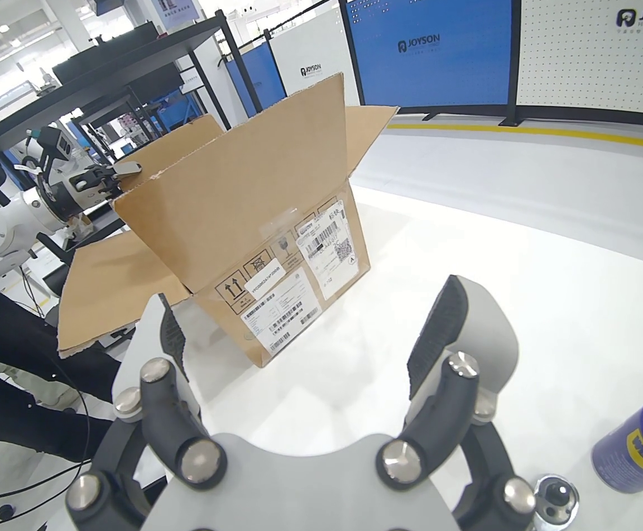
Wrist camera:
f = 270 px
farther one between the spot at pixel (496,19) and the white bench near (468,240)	The spot at pixel (496,19)
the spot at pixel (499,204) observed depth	140.8cm
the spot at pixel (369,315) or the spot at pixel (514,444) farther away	The spot at pixel (369,315)
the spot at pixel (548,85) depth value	172.2cm
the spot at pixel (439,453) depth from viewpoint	6.4cm
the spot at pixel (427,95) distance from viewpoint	239.1cm
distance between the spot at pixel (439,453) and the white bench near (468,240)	41.4cm
